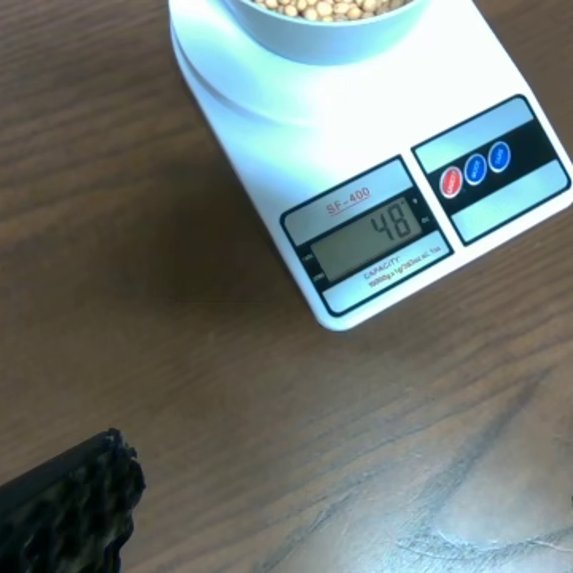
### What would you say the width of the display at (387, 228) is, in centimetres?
approx. 2.0 centimetres

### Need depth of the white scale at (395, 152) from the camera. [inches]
approx. 9.9 inches

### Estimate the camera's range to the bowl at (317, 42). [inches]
approx. 8.2 inches

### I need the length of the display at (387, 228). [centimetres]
approx. 5.1 centimetres

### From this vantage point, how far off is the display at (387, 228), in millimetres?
approx. 249 millimetres

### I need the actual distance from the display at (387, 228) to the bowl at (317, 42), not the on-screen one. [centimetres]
approx. 8.7 centimetres

